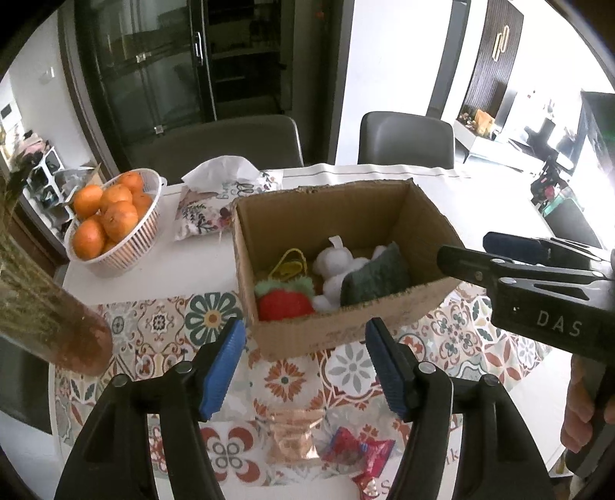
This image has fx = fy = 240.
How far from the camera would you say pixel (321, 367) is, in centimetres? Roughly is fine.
approximately 29 cm

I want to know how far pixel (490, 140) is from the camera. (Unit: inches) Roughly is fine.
approximately 69 in

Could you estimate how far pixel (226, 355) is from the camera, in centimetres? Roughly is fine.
approximately 10 cm

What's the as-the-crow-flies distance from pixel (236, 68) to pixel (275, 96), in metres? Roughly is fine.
approximately 0.33 m

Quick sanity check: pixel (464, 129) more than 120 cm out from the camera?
yes

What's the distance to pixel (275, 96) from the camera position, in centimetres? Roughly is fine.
approximately 126 cm

